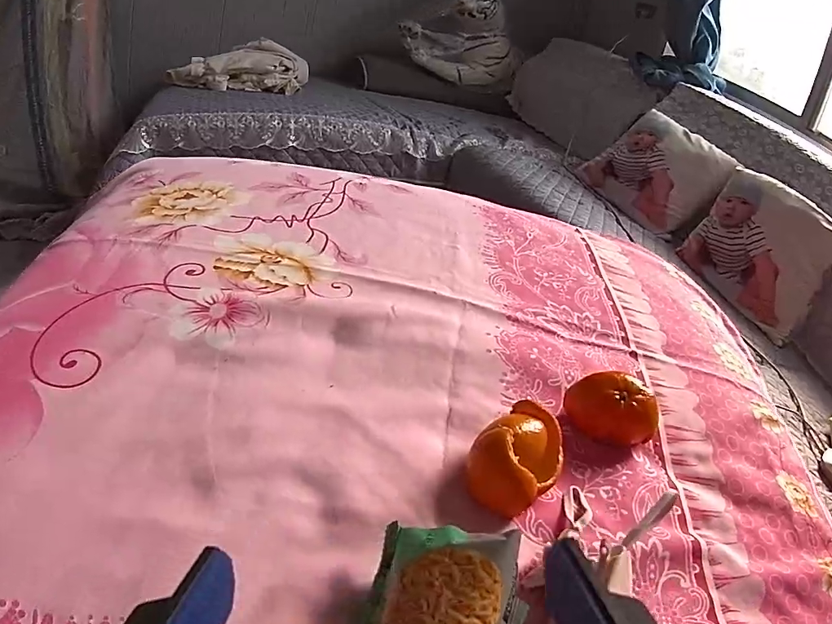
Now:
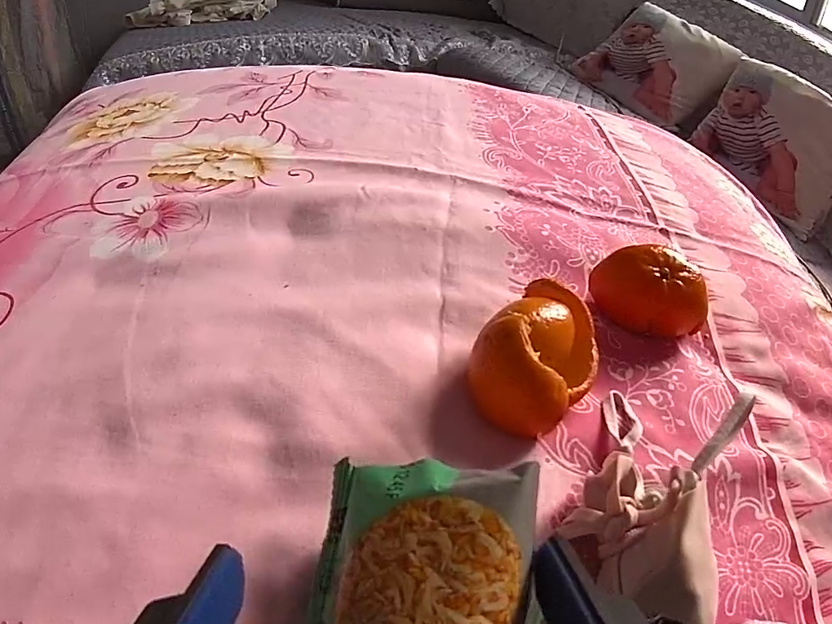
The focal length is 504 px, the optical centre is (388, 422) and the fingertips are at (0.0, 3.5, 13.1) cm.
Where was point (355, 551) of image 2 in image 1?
[399, 578]
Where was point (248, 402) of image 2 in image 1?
[304, 474]
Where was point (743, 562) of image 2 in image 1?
[666, 617]
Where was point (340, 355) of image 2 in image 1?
[372, 446]
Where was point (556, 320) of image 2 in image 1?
[533, 432]
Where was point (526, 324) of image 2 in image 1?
[510, 435]
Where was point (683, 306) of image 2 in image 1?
[637, 421]
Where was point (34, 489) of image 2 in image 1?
[134, 519]
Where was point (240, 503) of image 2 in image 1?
[299, 545]
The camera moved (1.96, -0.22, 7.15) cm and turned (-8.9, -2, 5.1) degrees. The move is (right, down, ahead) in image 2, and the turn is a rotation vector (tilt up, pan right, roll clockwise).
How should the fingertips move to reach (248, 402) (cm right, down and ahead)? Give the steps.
In image 1: (304, 474)
Lens distortion: small
With the camera's turn undone = (304, 474) rotated by (8.9, 2, -5.1) degrees = (324, 402)
Parallax in x = 324 - 248 = 76 px
Pixels from centre = 324 - 388 = -64 px
Depth = (focal length * move right - pixels from centre * move ahead) / parallax = (504 * 1.96 - (-64) * 7.15) / 76 = (987.84 - (-457.6)) / 76 = 1445.44 / 76 = 19.0 cm
Right of the camera ≈ -5.5 cm
Down from the camera ≈ -0.8 cm
Offset = (right, down, depth) - fingertips = (-5.5, -0.8, 19.0) - (0.0, 3.5, 13.1) = (-5.5, -4.3, 5.9) cm
Is that point where the fingertips would close? no
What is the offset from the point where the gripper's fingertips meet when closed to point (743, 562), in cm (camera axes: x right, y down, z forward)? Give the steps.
In image 1: (666, 617)
Lens distortion: too large to triangulate
Estimated depth ≈ 16.3 cm
Right of the camera ≈ 14.6 cm
Down from the camera ≈ 5.8 cm
Offset = (right, down, depth) - fingertips = (14.6, 5.8, 16.3) - (0.0, 3.5, 13.1) = (14.6, 2.3, 3.2) cm
Is that point where the fingertips would close? no
